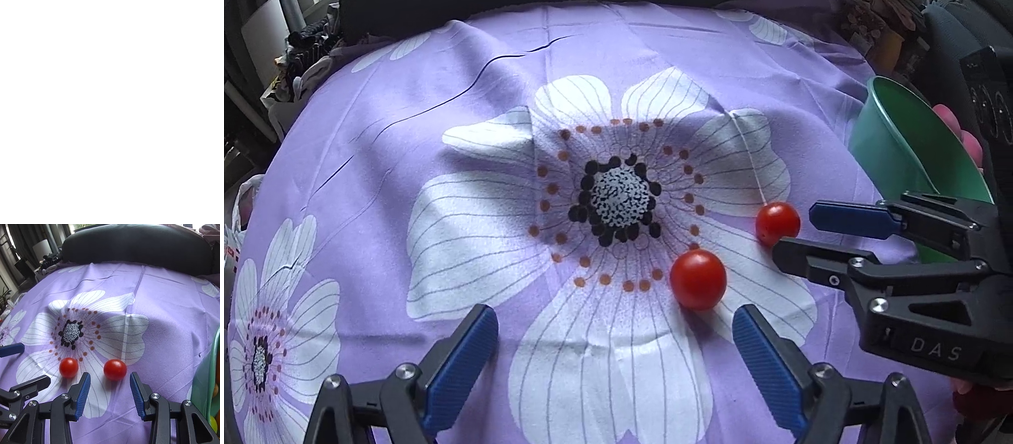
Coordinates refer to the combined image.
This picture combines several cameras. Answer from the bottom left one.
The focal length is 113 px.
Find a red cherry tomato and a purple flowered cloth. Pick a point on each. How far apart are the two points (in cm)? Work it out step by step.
Red cherry tomato: at (115, 369), depth ≈ 13.0 cm
Purple flowered cloth: at (167, 311), depth ≈ 16.7 cm
Difference across the image ≈ 12.3 cm
Depth difference = 16.7 - 13.0 = 3.7 cm
Straight-line distance = sqrt(difference across the image^2 + depth difference^2) = sqrt(12.3^2 + 3.7^2) = 12.8 cm
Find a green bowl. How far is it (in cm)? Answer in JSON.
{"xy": [201, 390], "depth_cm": 7.1}
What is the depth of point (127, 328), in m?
0.154
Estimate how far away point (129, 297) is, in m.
0.192
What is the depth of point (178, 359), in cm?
11.4
